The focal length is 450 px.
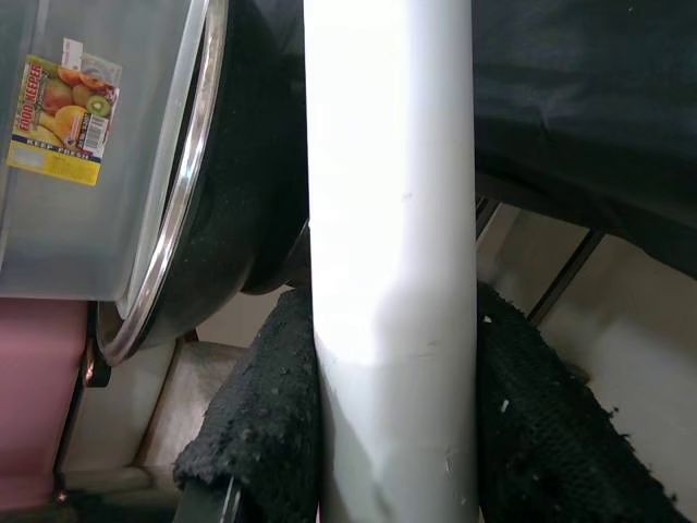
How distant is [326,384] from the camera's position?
0.068m

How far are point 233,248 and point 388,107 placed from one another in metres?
0.294

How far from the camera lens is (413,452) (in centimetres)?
6.4

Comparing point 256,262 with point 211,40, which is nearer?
point 211,40

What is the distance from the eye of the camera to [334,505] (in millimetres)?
68

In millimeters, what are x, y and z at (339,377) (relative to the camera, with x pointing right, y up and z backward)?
(-2, -17, -66)

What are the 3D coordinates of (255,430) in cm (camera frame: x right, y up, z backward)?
(-1.2, -2.1, -5.6)

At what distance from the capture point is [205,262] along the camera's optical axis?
0.322 meters

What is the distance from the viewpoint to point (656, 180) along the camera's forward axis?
0.411ft

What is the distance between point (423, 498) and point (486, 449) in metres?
0.012

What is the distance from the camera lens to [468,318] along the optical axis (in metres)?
0.068

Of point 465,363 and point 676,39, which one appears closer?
point 465,363

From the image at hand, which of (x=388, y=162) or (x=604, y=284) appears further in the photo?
(x=604, y=284)

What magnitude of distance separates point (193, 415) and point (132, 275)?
0.547 feet

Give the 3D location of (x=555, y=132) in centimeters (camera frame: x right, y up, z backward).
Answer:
(7.0, 4.4, -15.3)

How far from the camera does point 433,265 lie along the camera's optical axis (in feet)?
0.213

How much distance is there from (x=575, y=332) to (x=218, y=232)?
2.418 feet

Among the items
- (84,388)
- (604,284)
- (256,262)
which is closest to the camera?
(256,262)

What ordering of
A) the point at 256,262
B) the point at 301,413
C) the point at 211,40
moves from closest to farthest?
the point at 301,413, the point at 211,40, the point at 256,262

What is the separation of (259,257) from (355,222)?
1.065 feet

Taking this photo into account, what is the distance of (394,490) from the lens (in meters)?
0.065

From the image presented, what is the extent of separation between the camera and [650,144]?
126 mm

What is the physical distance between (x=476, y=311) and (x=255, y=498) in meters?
0.042
